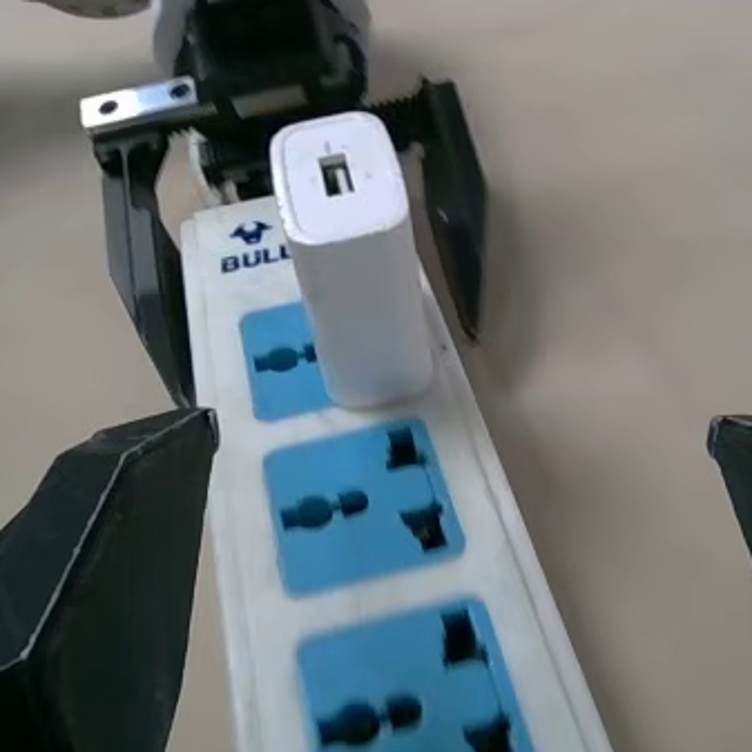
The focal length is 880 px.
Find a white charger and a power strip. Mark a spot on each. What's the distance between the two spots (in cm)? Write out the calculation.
White charger: pixel (338, 170), depth ~ 16.7 cm
Power strip: pixel (400, 659), depth ~ 15.1 cm
Offset across the image ~ 8.8 cm
Depth offset = 16.7 - 15.1 = 1.6 cm
Distance = sqrt(offset across the image**2 + depth offset**2) = sqrt(8.8**2 + 1.6**2) = 8.9 cm
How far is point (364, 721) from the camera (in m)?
0.147
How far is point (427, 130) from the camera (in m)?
0.252
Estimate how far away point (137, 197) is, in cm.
23.5
